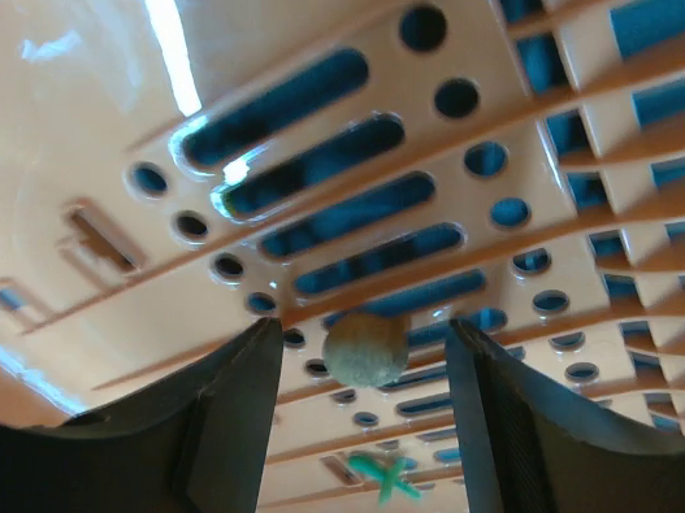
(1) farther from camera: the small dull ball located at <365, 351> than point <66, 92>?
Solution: Yep.
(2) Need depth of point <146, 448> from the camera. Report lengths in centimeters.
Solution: 6.2
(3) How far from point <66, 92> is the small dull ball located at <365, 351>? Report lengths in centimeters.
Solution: 9.7
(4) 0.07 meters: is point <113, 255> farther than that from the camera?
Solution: Yep.
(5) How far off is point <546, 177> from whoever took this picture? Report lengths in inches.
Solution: 4.4
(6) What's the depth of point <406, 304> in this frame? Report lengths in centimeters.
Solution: 14.5
